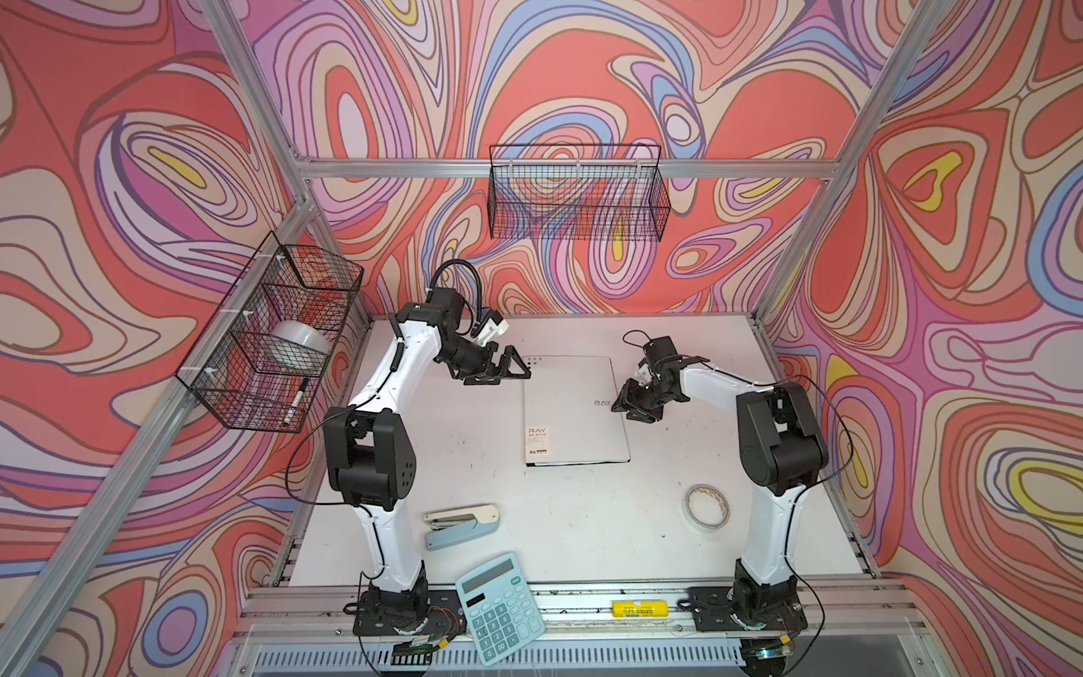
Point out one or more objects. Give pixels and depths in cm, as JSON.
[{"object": "teal calculator", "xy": [502, 614], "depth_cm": 72.6}, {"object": "clear tape roll", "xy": [689, 518], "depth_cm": 84.6}, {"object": "blue cream stapler", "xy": [457, 527], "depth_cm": 81.9}]
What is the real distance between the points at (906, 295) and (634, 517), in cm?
66.8
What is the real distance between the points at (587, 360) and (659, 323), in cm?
28.0
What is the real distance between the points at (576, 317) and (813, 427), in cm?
78.8
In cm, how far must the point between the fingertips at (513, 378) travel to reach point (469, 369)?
11.5
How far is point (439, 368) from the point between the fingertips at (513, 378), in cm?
18.5
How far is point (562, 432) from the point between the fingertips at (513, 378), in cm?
20.4
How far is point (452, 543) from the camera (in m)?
0.81
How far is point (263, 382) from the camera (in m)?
0.77
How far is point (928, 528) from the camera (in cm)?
72.6
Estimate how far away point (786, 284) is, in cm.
116.3
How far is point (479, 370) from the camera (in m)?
0.77
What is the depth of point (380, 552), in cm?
58.4
